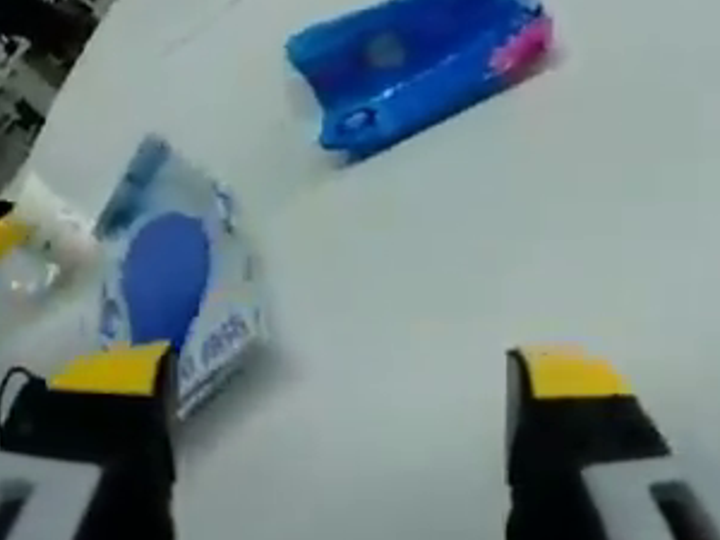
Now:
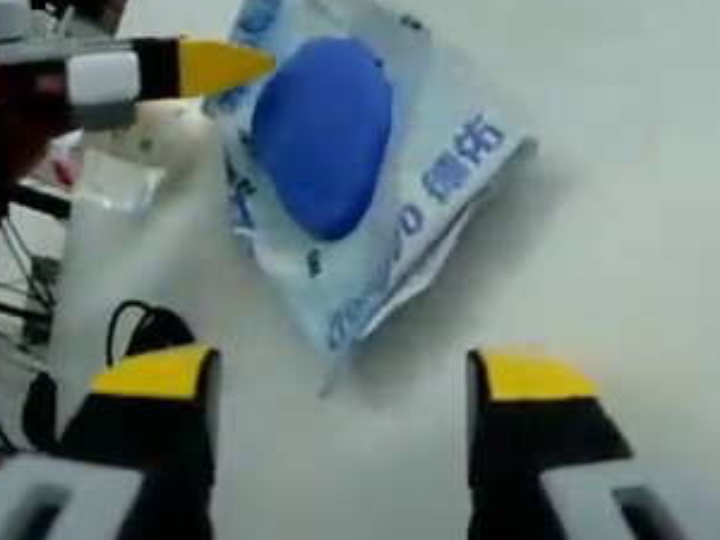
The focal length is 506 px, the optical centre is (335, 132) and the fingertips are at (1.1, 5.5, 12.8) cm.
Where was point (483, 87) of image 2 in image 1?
[253, 291]
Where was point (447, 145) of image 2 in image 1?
[217, 326]
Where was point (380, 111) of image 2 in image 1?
[198, 281]
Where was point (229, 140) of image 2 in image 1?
[109, 263]
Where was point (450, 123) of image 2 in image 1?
[222, 311]
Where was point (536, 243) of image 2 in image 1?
[263, 403]
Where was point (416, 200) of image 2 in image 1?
[194, 356]
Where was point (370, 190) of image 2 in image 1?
[184, 335]
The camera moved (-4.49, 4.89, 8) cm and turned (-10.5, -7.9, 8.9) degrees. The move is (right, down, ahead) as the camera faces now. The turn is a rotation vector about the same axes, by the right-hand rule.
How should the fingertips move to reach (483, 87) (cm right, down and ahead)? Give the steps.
Match in image 1: (253, 291)
Lens distortion: small
Corrected for the turn = (253, 291) rotated by (10.5, 7.9, -8.9) degrees = (342, 198)
Disparity in x = 342 - 483 = -141 px
Pixels from centre = 342 - 335 = 7 px
Depth = (focal length × move right - pixels from centre × move ahead) / disparity = (506 × (-4.49) - 7 × 8) / (-141) = (-2271.94 - 56) / (-141) = -2327.94 / (-141) = 16.5 cm
Right of the camera ≈ 5.0 cm
Down from the camera ≈ -1.5 cm
Offset = (right, down, depth) - fingertips = (5.0, -1.5, 16.5) - (1.1, 5.5, 12.8) = (3.9, -7.0, 3.7) cm
Between the fingers? no
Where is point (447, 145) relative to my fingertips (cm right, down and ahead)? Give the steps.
Match in image 1: (217, 326)
Lens distortion: too large to triangulate
Depth ≈ 15.1 cm
Right of the camera = (x - centre x) × depth / focal length = (447 - 335) × 15.1 / 506 = 3.3 cm
Down from the camera = (y - centre y) × depth / focal length = (145 - 132) × 15.1 / 506 = 0.4 cm
Offset = (right, down, depth) - fingertips = (3.3, 0.4, 15.1) - (1.1, 5.5, 12.8) = (2.2, -5.1, 2.3) cm
Between the fingers? no
